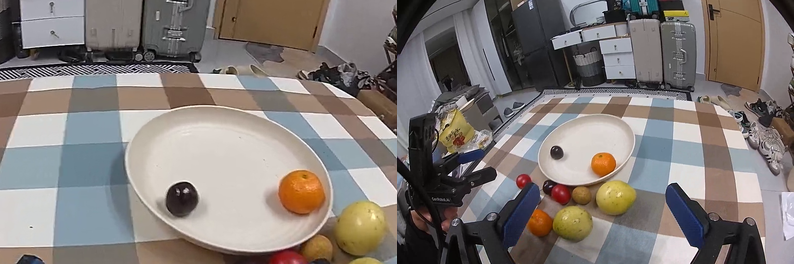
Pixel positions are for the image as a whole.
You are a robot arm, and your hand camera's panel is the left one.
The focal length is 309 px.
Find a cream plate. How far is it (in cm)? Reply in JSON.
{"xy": [232, 136], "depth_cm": 35.8}
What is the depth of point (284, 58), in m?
2.269
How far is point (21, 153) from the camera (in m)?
0.307
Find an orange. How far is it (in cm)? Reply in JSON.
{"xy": [302, 192], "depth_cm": 25.8}
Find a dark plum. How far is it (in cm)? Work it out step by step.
Position in the image: (182, 199)
Edges: (169, 187), (193, 210)
Apparent span = sqrt((193 - 169)^2 + (210 - 187)^2) = 33 px
Actual span ≈ 2.7 cm
Distance = focal length * actual span / apparent span = 309 * 2.7 / 33 = 25.3 cm
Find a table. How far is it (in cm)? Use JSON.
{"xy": [6, 165], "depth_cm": 29.0}
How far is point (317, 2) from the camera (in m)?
2.358
